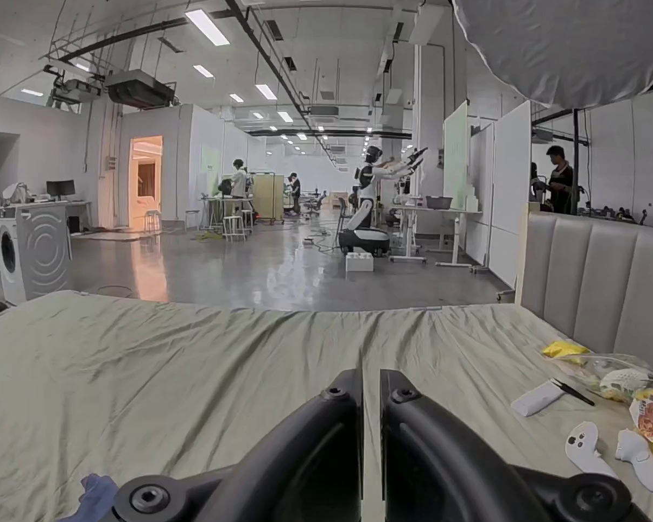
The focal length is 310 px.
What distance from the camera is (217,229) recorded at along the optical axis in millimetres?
6341

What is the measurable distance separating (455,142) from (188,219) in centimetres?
567.0

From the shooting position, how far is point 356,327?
0.893 metres

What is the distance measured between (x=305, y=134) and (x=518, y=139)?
559.9 cm

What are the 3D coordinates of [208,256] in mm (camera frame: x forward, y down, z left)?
(4476, -53, 1782)

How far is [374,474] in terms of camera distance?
0.369 metres

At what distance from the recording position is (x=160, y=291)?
2.980 m

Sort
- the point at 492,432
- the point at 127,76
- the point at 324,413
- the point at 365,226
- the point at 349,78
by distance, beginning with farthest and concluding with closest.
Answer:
the point at 349,78 → the point at 127,76 → the point at 365,226 → the point at 492,432 → the point at 324,413

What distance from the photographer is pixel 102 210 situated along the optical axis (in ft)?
20.061

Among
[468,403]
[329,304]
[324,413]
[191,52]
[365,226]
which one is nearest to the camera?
[324,413]

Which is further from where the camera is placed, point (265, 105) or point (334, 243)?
point (265, 105)

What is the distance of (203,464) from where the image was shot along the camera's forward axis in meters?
0.384

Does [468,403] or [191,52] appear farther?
[191,52]

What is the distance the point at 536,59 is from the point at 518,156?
6.145 feet

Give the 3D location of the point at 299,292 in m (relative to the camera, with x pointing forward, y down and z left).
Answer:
(2.973, 0.306, 0.265)

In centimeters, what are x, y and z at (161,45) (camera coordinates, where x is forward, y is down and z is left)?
(533.6, -476.4, 401.4)

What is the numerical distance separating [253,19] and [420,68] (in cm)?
340.9

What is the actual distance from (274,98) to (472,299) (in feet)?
22.591

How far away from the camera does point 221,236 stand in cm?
589.2

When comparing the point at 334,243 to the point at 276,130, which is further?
the point at 276,130

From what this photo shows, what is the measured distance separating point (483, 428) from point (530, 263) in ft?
2.284

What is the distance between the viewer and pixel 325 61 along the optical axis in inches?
261.67

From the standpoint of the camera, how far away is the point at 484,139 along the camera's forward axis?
10.610 feet
